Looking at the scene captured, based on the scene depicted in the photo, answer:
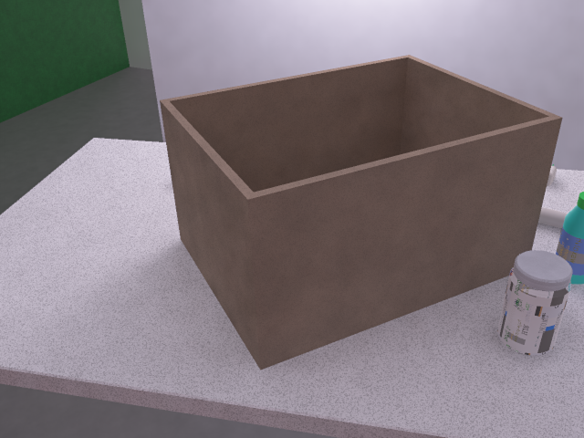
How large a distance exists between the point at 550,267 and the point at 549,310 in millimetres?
45

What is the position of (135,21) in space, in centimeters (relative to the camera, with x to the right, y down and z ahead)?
(-121.6, -153.6, 453.6)

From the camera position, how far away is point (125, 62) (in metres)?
4.728

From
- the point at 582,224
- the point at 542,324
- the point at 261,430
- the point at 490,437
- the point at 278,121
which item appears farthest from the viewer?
the point at 261,430

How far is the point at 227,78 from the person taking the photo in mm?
1456

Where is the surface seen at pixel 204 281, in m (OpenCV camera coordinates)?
(-0.118, 0.085, 0.793)

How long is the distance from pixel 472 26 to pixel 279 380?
0.962 metres

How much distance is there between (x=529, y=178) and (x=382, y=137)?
0.295m

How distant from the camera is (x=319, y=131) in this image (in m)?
0.894

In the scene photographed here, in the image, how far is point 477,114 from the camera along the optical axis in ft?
2.613

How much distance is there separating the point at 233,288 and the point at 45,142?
3.222m

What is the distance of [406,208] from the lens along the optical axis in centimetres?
63.7

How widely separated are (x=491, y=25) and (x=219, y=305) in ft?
2.979

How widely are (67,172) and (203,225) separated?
479mm

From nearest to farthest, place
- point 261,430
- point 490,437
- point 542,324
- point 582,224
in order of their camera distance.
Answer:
point 490,437, point 542,324, point 582,224, point 261,430

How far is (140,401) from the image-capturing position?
0.645m

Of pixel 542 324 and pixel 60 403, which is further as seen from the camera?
pixel 60 403

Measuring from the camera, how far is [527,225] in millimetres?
754

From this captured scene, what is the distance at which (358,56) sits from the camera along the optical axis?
1.360m

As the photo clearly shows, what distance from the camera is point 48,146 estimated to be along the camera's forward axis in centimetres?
346.7

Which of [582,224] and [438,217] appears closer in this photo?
[438,217]

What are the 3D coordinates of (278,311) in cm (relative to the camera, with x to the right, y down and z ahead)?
(-1.4, 9.9, 62.3)

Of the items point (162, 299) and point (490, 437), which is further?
point (162, 299)
